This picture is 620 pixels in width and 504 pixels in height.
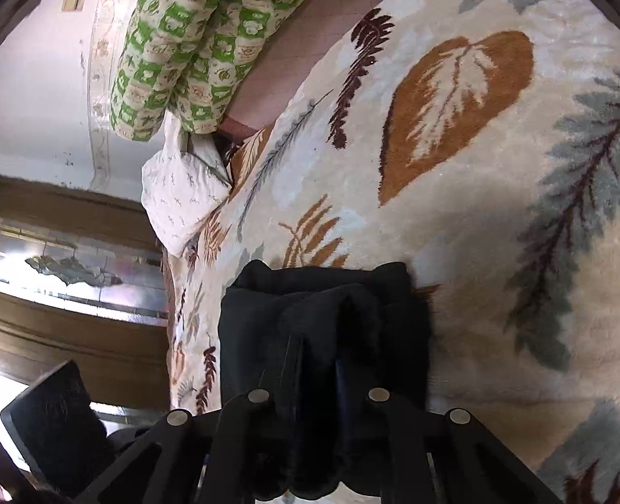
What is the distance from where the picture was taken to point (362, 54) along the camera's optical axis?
9.84 inches

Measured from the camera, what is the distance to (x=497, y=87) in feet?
0.36

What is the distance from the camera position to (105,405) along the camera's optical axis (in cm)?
81.1

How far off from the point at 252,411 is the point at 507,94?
0.645 ft

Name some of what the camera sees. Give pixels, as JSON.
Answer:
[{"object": "green-and-cream checked cushion", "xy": [186, 50]}]

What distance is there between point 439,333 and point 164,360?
1.27 meters

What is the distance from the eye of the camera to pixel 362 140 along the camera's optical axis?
0.692 feet

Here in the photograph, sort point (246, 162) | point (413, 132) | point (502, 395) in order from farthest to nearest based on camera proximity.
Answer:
point (246, 162)
point (413, 132)
point (502, 395)

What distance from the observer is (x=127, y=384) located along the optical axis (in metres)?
0.89

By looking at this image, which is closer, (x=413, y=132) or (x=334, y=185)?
(x=413, y=132)

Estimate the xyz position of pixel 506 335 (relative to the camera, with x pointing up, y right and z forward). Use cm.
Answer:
(-3.6, 8.8, 9.2)

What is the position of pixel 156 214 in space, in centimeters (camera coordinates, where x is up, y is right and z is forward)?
(10.7, -40.8, 62.3)

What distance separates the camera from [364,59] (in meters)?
0.24

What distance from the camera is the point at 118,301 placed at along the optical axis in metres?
1.01

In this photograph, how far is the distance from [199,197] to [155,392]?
1008 mm

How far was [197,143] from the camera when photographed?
49.7cm

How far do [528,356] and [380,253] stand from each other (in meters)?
0.11

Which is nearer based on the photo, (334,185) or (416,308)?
(416,308)
